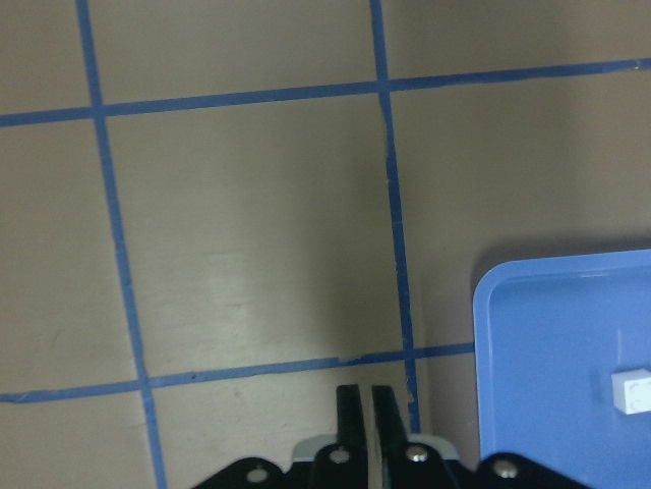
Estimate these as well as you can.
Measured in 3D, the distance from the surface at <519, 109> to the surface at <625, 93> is 0.097 m.
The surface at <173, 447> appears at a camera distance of 0.433 m.
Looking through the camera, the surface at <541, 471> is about 0.105 m away.
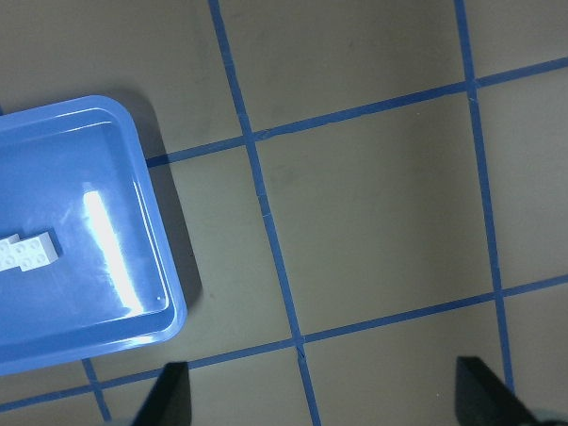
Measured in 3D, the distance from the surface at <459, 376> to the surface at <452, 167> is 0.369 m.
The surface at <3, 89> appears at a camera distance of 0.449 m.
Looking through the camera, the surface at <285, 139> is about 0.463 m away.
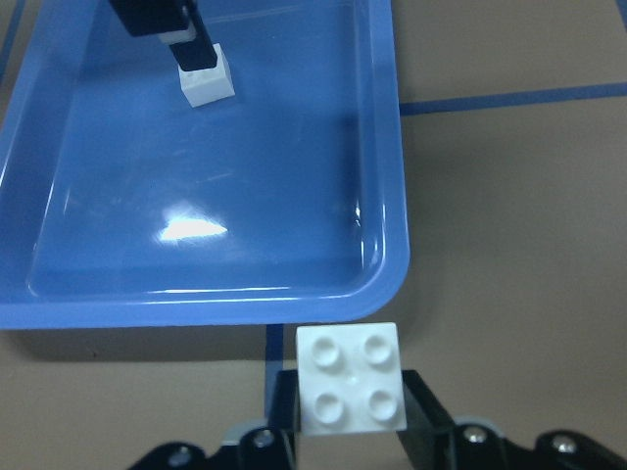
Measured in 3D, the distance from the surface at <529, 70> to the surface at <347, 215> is 0.156 m.
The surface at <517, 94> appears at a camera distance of 0.294 m.
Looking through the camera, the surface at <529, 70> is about 0.299 m away.
